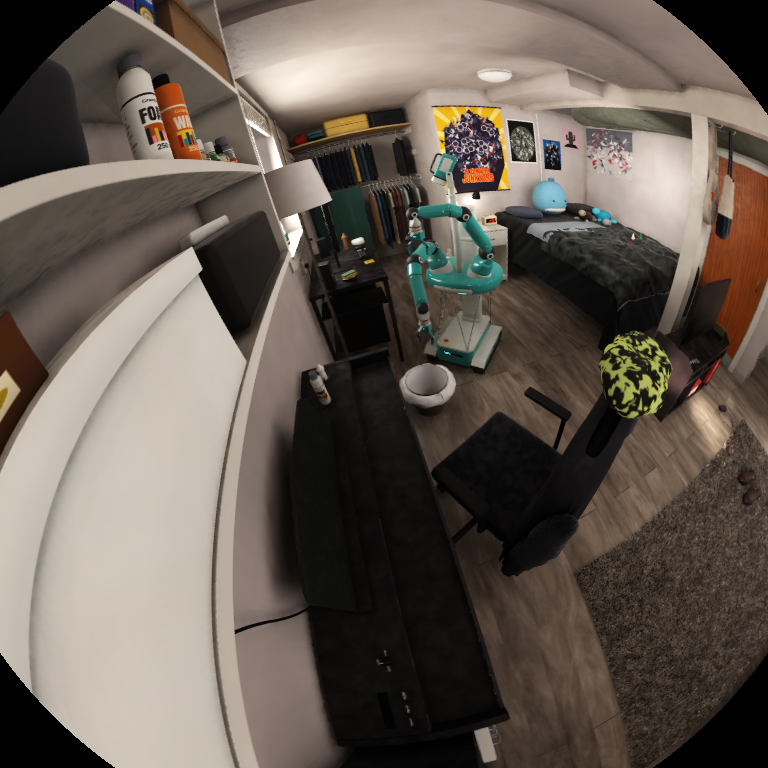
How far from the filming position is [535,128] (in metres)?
2.056

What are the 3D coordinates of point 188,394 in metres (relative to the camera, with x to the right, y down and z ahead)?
(-0.153, 0.008, 0.185)

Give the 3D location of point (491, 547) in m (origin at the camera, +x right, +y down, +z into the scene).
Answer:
(0.550, 0.836, 1.207)

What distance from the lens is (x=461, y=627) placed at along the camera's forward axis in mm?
486

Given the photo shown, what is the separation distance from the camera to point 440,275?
5.809 feet

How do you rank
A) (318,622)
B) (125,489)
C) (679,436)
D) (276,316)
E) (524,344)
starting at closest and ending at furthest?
(125,489) < (318,622) < (276,316) < (679,436) < (524,344)

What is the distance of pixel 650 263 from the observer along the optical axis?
1.478 meters

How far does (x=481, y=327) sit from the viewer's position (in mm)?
2132

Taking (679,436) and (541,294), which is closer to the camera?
(679,436)

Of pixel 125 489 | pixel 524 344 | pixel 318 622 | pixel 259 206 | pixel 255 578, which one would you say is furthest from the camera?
pixel 524 344

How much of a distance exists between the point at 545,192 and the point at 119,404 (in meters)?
3.748

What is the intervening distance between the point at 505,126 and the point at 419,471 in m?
3.682

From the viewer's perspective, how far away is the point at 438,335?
213.7 centimetres

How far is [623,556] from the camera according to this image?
90.9 cm

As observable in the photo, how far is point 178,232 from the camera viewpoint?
44.8 cm

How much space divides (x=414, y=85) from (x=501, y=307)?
2522 millimetres

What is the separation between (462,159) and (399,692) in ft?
12.589

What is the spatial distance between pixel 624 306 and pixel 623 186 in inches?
86.68

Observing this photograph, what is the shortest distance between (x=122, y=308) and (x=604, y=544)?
1845mm

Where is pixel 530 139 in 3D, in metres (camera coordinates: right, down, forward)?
(1.767, -2.949, 2.165)

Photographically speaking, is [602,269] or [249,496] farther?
[602,269]

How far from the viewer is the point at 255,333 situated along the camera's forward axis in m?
0.358

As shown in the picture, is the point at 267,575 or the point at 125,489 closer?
the point at 125,489
